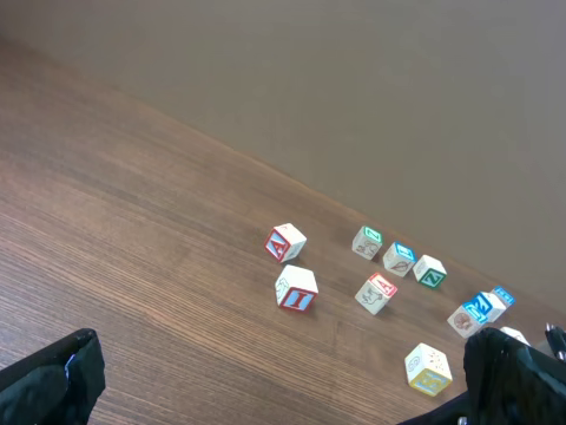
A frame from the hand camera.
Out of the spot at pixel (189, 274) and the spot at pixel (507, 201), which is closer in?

the spot at pixel (189, 274)

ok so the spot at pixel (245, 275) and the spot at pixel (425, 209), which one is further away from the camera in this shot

the spot at pixel (425, 209)

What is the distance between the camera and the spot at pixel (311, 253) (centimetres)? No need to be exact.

47 cm

